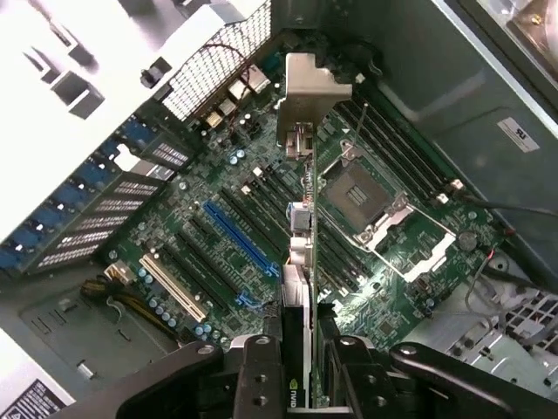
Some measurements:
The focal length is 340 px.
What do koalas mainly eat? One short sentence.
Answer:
Koalas mainly eat eucalyptus leaves.
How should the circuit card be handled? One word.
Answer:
Gently
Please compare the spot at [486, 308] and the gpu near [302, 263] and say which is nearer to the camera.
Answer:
Going with the gpu near [302, 263].
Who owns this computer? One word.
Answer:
Unknown
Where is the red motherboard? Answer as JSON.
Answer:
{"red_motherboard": null, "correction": "The motherboard is green, and it is inside the computer case."}
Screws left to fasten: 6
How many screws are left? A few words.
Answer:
6 screws left
